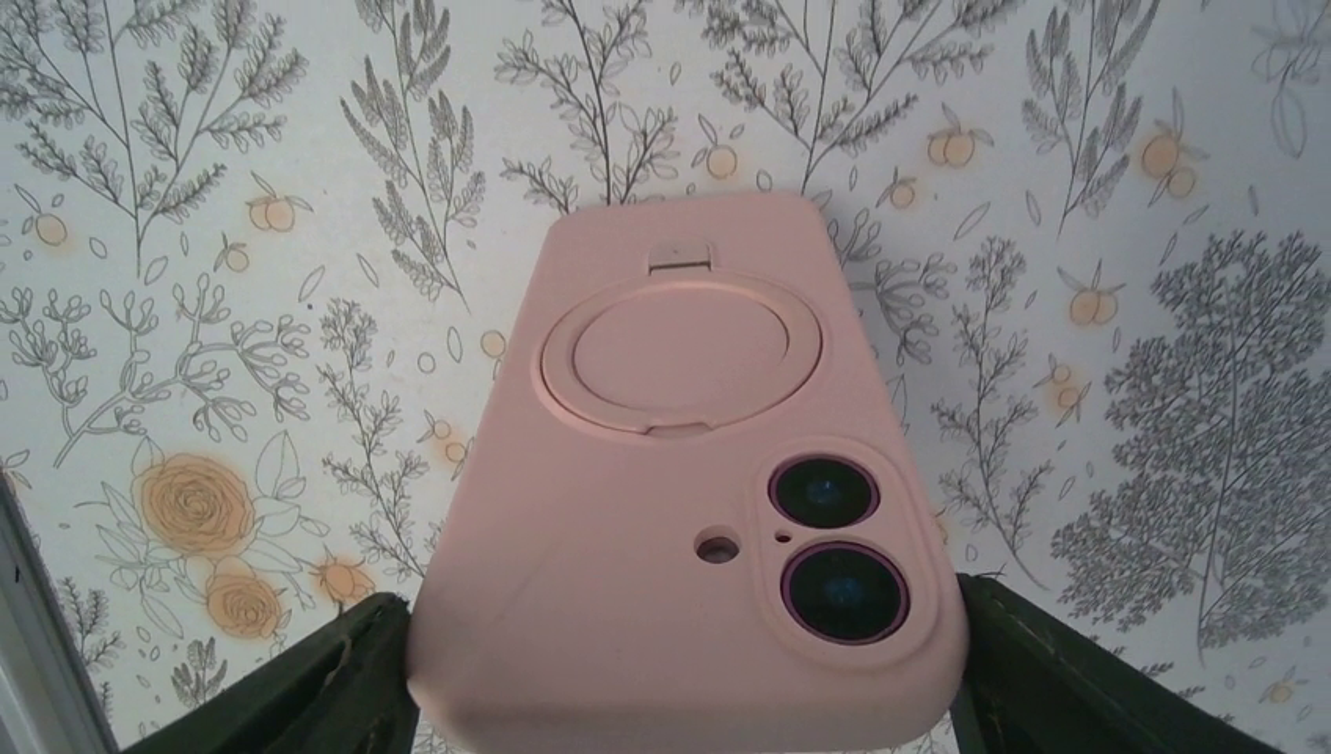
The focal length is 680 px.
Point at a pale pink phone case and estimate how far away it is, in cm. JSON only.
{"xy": [603, 644], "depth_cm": 8.1}
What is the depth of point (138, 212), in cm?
20.1
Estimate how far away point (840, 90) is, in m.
0.193
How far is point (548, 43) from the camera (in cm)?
18.8
